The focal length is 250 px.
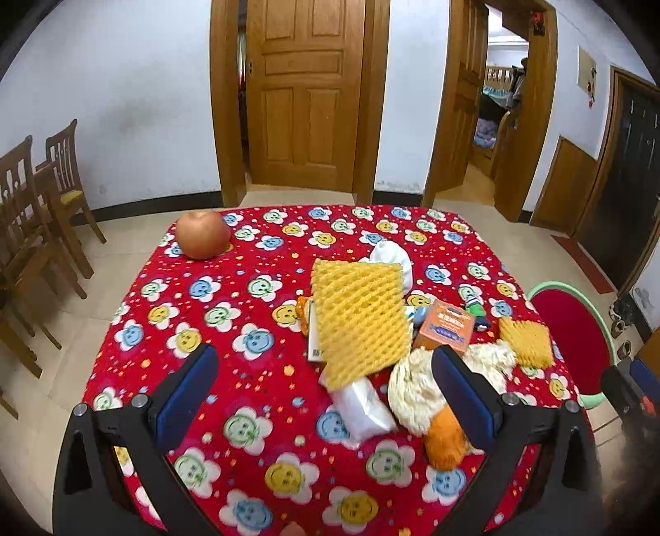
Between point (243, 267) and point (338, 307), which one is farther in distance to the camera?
point (243, 267)

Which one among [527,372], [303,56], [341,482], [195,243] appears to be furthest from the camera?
[303,56]

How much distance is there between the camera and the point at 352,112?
4.473ft

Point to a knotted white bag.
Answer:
(392, 258)

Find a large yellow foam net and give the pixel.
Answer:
(359, 318)

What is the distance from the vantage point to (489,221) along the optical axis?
1.648 meters

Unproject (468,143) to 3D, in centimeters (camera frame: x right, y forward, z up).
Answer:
(131.0, 185.3, 119.8)

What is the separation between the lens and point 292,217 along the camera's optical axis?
401 mm

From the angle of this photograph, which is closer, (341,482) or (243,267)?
(341,482)

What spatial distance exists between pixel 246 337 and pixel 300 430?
10.3 centimetres

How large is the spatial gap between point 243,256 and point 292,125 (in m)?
1.541

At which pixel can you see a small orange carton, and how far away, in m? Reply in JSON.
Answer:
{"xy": [448, 326], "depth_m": 0.193}

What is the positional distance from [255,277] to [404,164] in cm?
144.0

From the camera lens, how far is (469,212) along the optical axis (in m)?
1.722

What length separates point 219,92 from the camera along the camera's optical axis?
3.477ft

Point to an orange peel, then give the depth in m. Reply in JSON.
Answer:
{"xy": [444, 441], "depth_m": 0.134}

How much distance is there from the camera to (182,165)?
1343 millimetres

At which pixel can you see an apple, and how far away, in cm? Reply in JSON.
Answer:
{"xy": [203, 235], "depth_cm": 29.4}

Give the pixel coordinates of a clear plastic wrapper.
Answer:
(363, 406)

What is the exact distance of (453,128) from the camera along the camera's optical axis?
5.135ft

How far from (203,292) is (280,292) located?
0.301ft

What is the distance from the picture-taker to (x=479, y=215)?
1707mm

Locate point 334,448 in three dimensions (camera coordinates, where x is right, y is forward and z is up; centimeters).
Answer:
(0.5, 15.6, -13.1)
